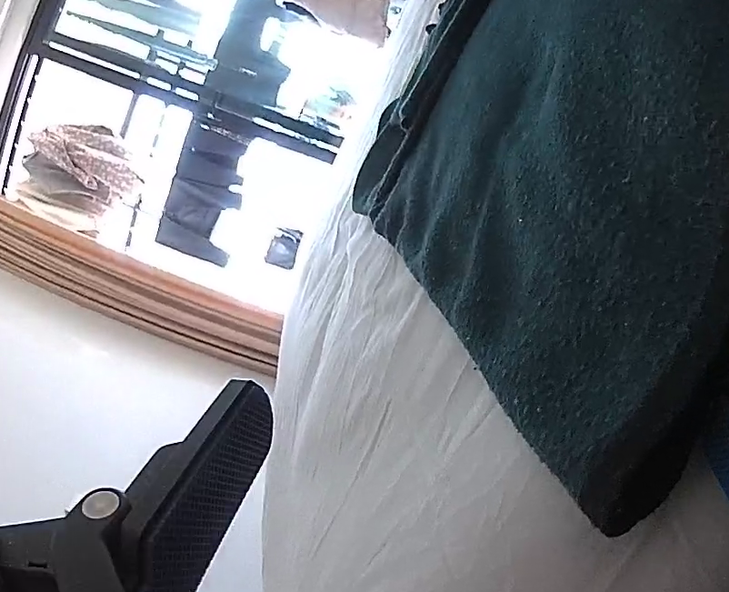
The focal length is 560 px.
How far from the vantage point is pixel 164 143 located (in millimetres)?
3357

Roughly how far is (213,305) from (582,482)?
2.44m

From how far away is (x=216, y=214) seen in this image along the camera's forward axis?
362.9 cm

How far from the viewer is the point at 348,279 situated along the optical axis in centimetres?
56.5

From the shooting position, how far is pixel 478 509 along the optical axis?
17.1cm

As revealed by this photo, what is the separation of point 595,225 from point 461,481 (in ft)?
0.33

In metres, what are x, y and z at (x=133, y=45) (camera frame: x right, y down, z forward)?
(-1.370, -1.325, 2.768)

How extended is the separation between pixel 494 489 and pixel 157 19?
327.7 cm

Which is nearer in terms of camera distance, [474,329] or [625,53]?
[625,53]

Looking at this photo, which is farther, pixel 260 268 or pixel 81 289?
pixel 260 268

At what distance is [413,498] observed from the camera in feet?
0.74

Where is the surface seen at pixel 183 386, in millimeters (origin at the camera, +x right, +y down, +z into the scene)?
(-723, 361, 2136)

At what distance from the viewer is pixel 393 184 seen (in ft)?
1.44

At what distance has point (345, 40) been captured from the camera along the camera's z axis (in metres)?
2.16

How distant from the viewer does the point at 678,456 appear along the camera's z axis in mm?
94

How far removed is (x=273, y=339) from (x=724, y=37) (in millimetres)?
2458

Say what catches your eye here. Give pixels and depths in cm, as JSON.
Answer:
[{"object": "bedsheet", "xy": [393, 463], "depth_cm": 26.3}]

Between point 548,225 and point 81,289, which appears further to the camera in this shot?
point 81,289
